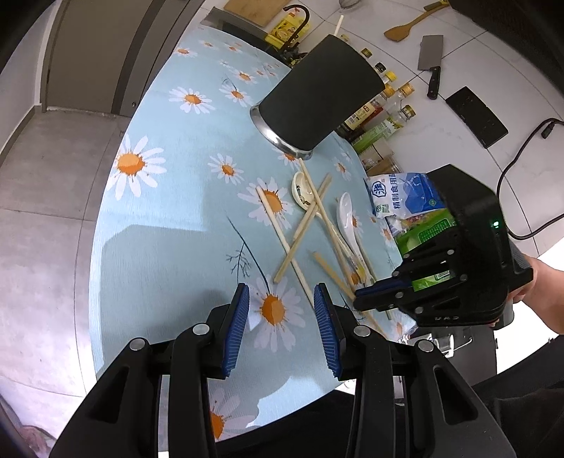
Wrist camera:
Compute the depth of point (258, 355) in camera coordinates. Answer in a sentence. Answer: The camera is 13.2cm from point (258, 355).
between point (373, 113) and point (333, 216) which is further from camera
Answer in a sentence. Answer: Point (373, 113) is more distant.
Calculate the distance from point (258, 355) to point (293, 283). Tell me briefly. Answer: approx 7.1cm
